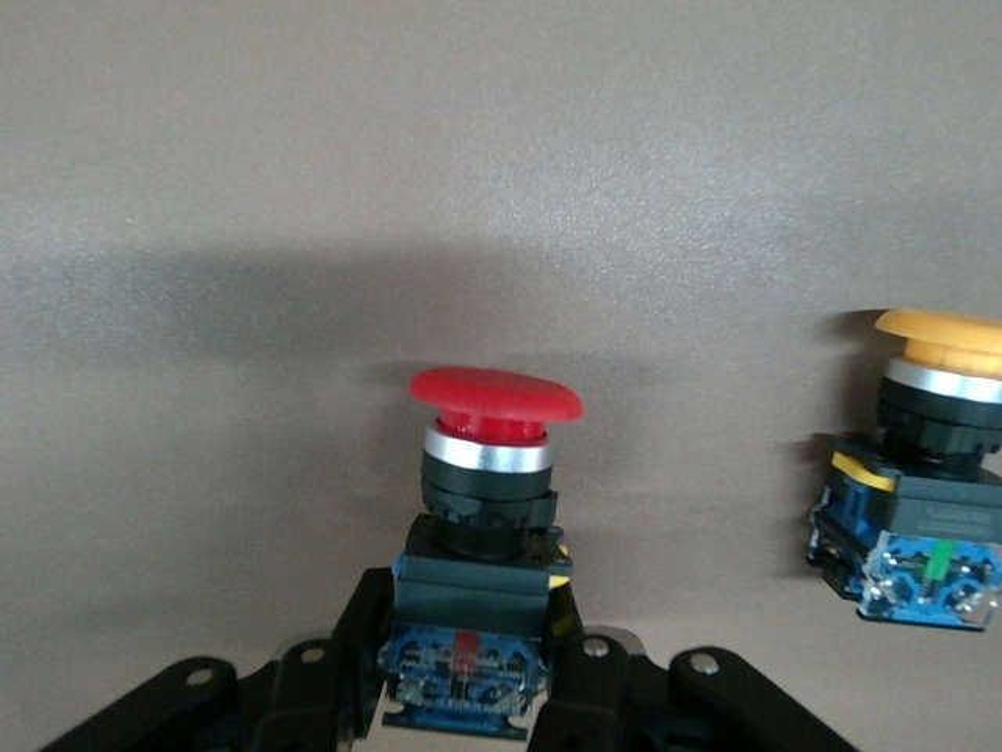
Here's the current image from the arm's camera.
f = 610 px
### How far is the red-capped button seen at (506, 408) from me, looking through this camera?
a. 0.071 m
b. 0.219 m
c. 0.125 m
c. 0.125 m

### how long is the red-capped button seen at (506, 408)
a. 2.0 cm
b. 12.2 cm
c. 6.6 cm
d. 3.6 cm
d. 3.6 cm

